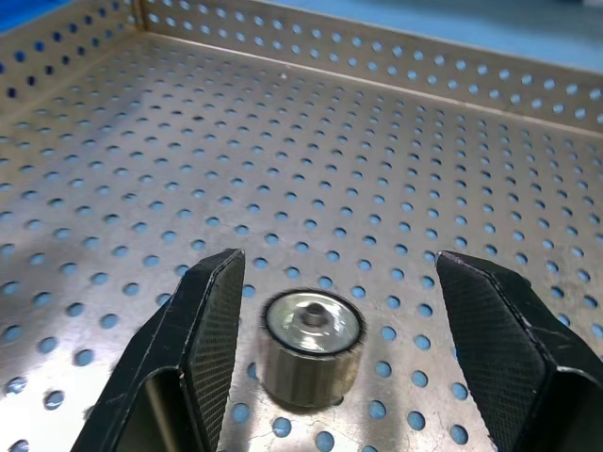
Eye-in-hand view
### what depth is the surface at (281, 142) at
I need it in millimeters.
Roughly 240 millimeters from the viewpoint.

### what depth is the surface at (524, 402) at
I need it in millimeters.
Roughly 64 millimeters.

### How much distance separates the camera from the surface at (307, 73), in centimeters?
That's 30.4 centimeters.

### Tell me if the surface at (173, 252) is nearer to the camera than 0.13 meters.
nope

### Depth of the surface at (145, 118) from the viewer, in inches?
About 9.7 inches.

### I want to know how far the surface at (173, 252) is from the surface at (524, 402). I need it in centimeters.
They're about 15.0 centimeters apart.

